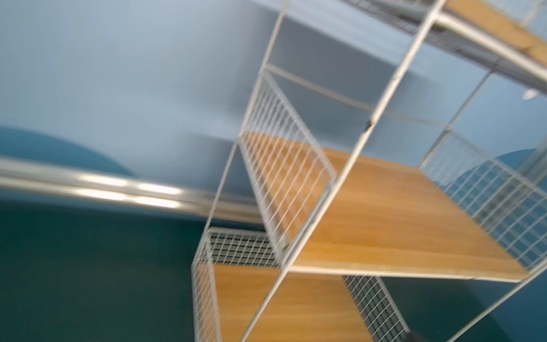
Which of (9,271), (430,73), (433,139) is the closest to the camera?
(9,271)

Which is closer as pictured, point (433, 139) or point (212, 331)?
point (212, 331)

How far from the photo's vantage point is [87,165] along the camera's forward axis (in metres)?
0.42

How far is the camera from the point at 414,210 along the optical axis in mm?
340

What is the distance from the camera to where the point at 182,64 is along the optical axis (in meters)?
0.39

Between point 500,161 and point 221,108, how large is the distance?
0.64 meters

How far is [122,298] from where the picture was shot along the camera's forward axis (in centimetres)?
37.3

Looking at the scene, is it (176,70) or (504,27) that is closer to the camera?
(504,27)

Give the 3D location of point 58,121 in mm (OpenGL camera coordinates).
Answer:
(-297, 63, -381)

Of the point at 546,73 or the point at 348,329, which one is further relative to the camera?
the point at 348,329

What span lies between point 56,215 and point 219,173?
0.26 m

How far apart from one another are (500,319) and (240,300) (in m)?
0.62

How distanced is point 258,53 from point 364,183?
0.22 m

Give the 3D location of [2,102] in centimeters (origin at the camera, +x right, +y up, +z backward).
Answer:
(-34.6, 8.1, -34.8)

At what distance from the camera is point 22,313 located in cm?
31.3

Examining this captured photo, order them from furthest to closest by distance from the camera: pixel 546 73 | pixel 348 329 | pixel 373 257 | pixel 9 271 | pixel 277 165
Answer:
pixel 348 329 > pixel 9 271 > pixel 277 165 > pixel 373 257 > pixel 546 73

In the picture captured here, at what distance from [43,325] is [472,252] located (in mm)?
476

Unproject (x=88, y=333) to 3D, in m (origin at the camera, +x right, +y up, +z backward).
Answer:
(-0.221, -0.180, -0.327)

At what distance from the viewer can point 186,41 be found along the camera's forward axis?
375 millimetres

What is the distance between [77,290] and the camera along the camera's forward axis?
1.167 ft

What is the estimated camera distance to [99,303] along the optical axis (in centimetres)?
35.6

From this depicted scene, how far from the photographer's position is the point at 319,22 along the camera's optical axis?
1.342 ft

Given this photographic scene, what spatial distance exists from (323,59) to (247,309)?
35.9cm
